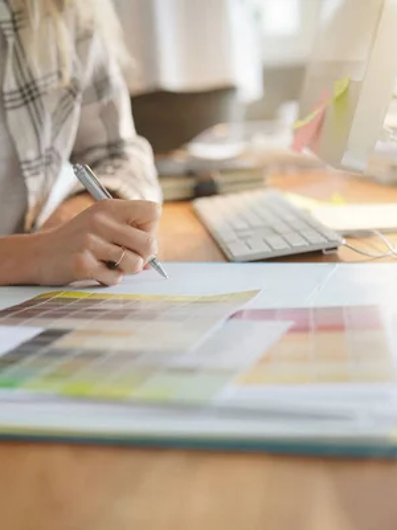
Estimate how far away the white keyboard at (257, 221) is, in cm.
85.0
